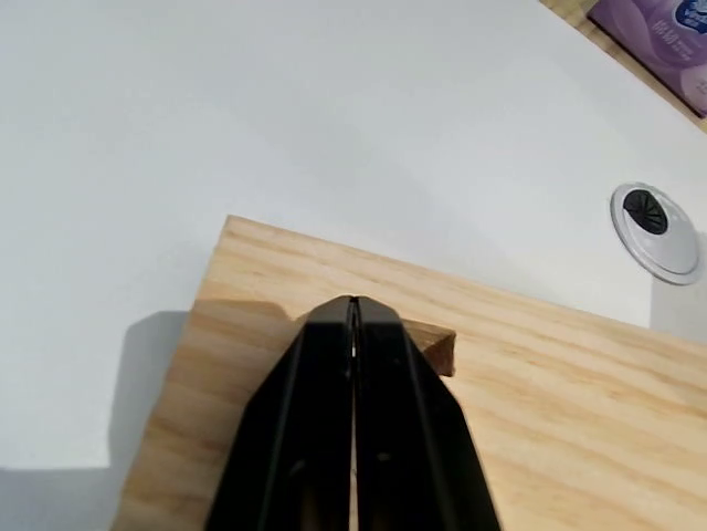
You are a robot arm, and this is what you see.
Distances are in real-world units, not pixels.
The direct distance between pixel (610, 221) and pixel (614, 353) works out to 15.9 centimetres.
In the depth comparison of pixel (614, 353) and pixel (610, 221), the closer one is pixel (614, 353).
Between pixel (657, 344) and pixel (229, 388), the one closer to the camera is pixel (229, 388).
